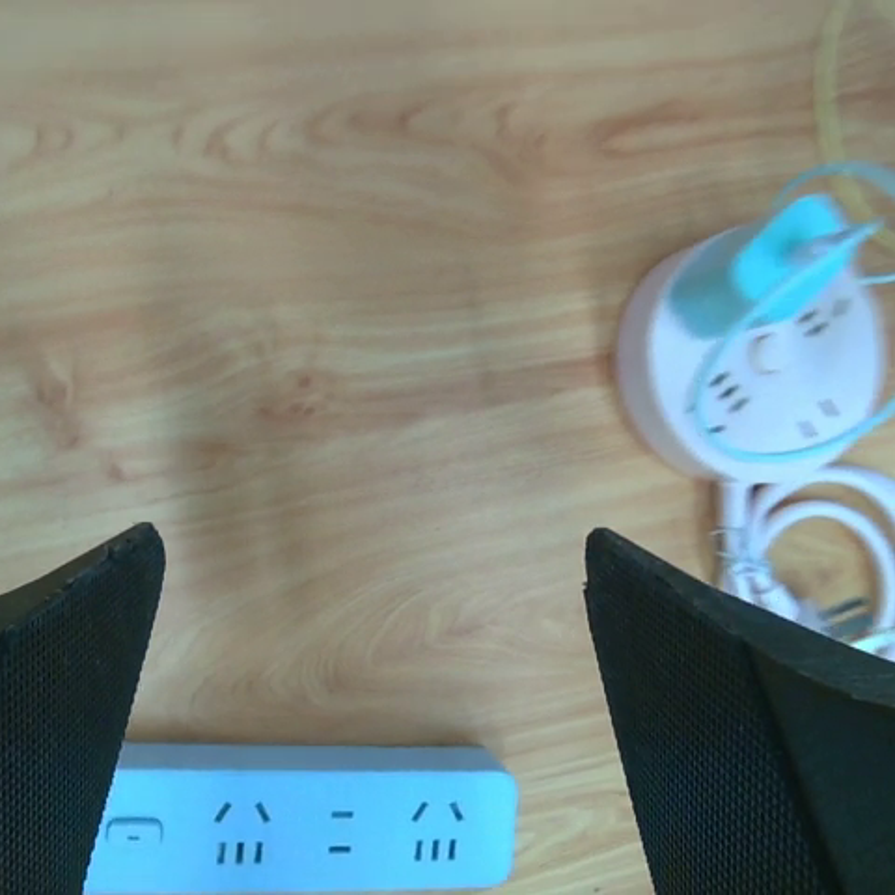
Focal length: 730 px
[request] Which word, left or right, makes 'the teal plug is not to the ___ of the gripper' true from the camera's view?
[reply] Left.
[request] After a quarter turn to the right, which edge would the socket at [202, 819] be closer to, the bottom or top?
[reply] Top.
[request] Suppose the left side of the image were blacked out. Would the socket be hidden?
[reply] Yes.
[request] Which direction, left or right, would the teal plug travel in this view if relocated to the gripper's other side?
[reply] Left.
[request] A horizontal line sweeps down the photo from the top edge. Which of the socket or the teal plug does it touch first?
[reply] The teal plug.
